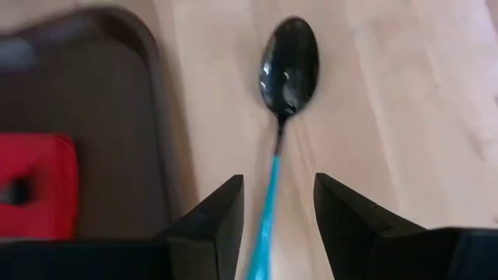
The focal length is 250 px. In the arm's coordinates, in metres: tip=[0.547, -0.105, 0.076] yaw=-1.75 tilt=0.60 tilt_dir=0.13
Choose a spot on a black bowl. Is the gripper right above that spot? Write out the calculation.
Black bowl: pixel (289, 66)
Where the gripper would land: (288, 187)
Offset right in the picture ≈ 0.004 m
Offset up in the picture ≈ 0.078 m
Picture right, in the arm's axes = (cos(yaw), sin(yaw)) = (cos(-1.75), sin(-1.75)) = (-0.178, -0.984)
Picture up, in the arm's axes = (-sin(yaw), cos(yaw)) = (0.984, -0.178)
Move = offset right × picture right + offset up × picture up = 0.004 × (-0.178, -0.984) + 0.078 × (0.984, -0.178) = (0.076, -0.018) m
New position = tip + move = (0.547, -0.105) + (0.076, -0.018) = (0.623, -0.123) m
Length of the move = √(0.076² + (-0.018)²) = 0.078 m
Lined up (within 0.02 m)? 0.078 ≥ 0.02, so no
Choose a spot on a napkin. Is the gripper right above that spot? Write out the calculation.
Napkin: pixel (39, 183)
Where the gripper would land: (288, 187)
Offset right in the picture ≈ -0.188 m
Offset up in the picture ≈ 0.002 m
Picture right, in the arm's axes = (cos(yaw), sin(yaw)) = (cos(-1.75), sin(-1.75)) = (-0.178, -0.984)
Picture up, in the arm's axes = (-sin(yaw), cos(yaw)) = (0.984, -0.178)
Move = offset right × picture right + offset up × picture up = -0.188 × (-0.178, -0.984) + 0.002 × (0.984, -0.178) = (0.035, 0.185) m
New position = tip + move = (0.547, -0.105) + (0.035, 0.185) = (0.582, 0.080) m
Length of the move = √(0.035² + 0.185²) = 0.188 m
Lined up (within 0.02 m)? 0.188 ≥ 0.02, so no
